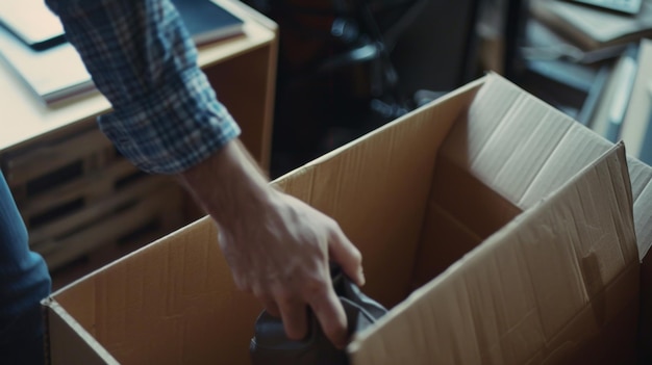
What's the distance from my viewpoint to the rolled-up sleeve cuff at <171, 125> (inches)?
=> That's 48.0 inches.
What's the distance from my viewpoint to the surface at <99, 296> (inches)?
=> That's 50.4 inches.
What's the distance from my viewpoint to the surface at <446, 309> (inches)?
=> That's 47.1 inches.
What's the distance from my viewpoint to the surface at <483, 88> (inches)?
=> That's 63.2 inches.
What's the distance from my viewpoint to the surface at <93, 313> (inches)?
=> That's 50.5 inches.
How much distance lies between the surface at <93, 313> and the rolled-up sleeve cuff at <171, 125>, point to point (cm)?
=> Looks like 23.2 centimetres.
